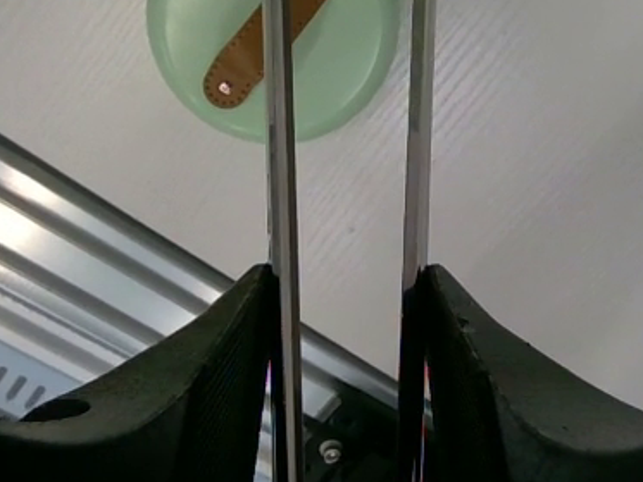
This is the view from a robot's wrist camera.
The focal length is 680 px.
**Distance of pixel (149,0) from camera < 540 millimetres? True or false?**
true

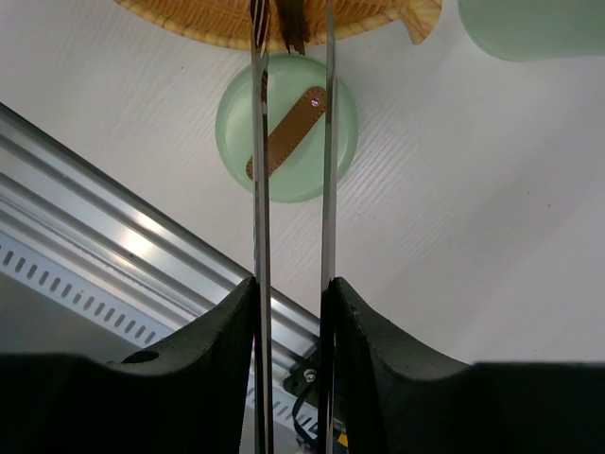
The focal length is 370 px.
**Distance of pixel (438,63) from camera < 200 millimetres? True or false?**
false

